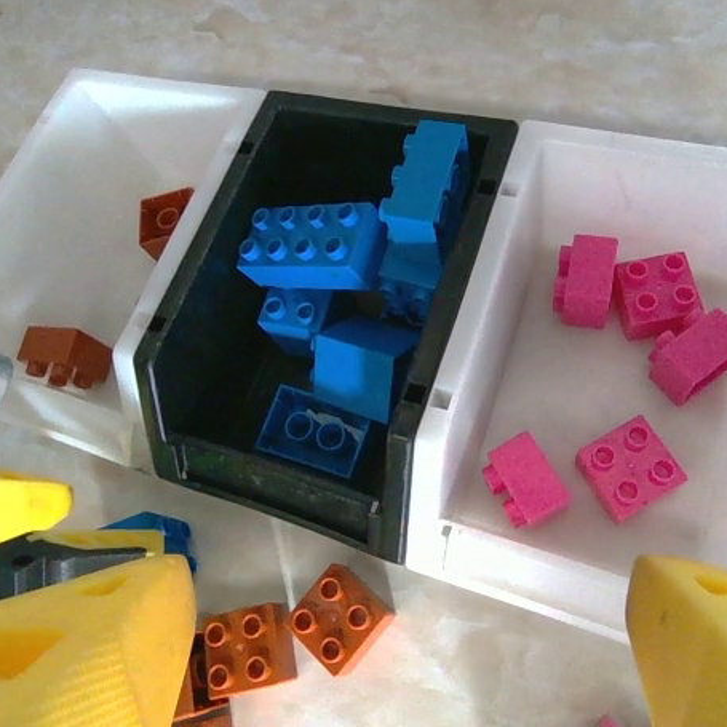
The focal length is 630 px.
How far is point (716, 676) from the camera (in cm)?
6.9
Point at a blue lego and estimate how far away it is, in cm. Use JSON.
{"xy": [305, 246], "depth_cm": 26.3}
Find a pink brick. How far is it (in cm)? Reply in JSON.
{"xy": [654, 288], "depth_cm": 28.1}
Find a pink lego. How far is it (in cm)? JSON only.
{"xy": [628, 467], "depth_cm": 25.2}
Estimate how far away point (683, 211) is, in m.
0.259
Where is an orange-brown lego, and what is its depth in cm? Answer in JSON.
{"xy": [337, 622], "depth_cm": 25.4}
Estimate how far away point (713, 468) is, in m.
0.265
